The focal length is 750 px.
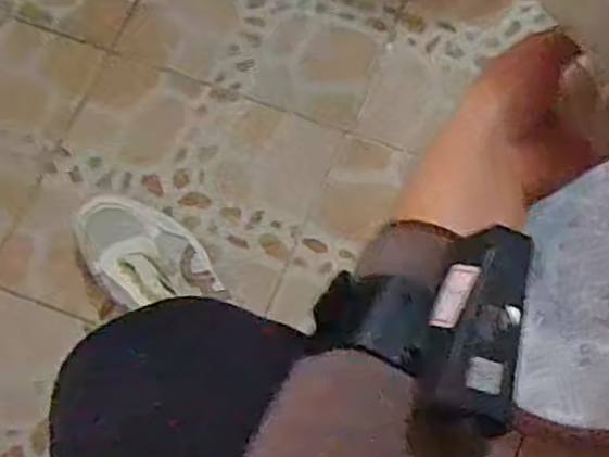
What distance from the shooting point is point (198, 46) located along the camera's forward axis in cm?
91.5

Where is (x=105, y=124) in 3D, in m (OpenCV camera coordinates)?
(-0.203, -0.108, 0.899)

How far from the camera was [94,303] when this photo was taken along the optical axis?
854 millimetres

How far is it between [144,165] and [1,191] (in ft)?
0.520

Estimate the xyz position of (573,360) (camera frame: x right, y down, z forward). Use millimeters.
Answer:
(260, 127, 679)

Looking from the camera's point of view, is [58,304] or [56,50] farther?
[56,50]

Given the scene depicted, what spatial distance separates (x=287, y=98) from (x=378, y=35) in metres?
0.126

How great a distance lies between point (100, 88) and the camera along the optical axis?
917 millimetres

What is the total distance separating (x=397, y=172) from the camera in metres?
0.839

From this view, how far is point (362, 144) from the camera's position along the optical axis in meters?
0.856

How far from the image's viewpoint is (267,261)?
0.817 meters

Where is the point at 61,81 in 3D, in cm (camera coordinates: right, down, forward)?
(-25.4, -15.6, 92.8)

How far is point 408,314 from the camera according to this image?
0.951ft

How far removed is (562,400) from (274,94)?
465 mm

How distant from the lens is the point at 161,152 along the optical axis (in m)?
0.873

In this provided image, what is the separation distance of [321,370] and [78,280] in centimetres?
63.0

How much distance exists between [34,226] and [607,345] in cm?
61.8

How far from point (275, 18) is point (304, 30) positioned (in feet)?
0.117

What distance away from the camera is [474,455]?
0.910 ft
